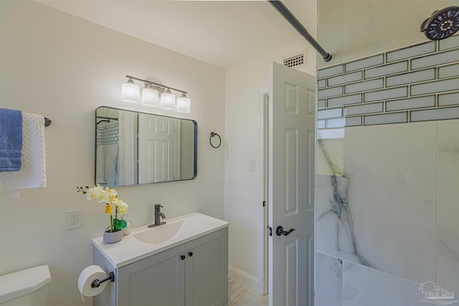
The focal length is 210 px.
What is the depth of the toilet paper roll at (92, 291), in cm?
125.9
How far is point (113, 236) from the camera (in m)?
1.498
